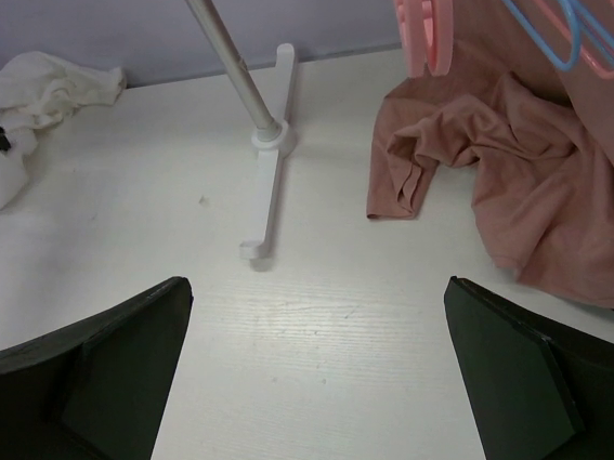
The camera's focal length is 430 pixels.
Camera distance of the point at [208, 312]? Use a full sentence. Along the camera's viewing axis, the point at [208, 312] is 50.2 centimeters out.
Camera distance of the point at [524, 139]? Use a full sentence. Along the camera's viewing axis, the point at [524, 139] is 42.6 centimeters out.
Camera distance of the point at [4, 266]? Use a full sentence. Along the camera's viewing axis, the point at [4, 266] is 66.4 centimeters out.
Camera distance of the point at [246, 446]? Use a full sentence. Along the camera's viewing axis, the point at [246, 446] is 41.2 centimeters out.
Camera distance of the point at [43, 324]? Use a full sentence. Along the camera's viewing axis, the point at [43, 324] is 57.9 centimeters out.
Camera distance of the point at [65, 196]? Use a full sentence. Along the camera's viewing axis, the point at [65, 196] is 70.4 centimeters out.
Looking at this photo, what's the depth of the point at [284, 402]? Use a full sentence. The camera sees the point at [284, 402] at a depth of 42.1 centimeters.
Roughly how far is the point at [208, 312] from the point at [4, 266] in the actual scene? Use a full sentence. The direct distance between the point at [208, 312] and the point at [4, 266] works out to 39.1 centimeters.
